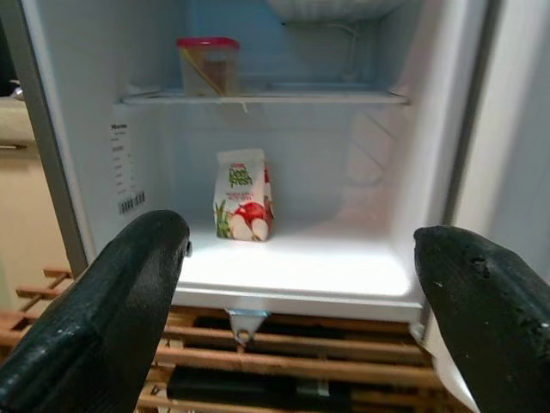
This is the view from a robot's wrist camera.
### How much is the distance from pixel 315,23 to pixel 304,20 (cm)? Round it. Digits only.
3

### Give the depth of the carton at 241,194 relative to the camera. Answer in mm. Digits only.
454

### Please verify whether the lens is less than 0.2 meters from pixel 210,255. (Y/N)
N

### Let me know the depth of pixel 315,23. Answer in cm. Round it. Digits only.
58

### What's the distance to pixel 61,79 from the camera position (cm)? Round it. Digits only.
34

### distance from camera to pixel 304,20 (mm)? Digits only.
550

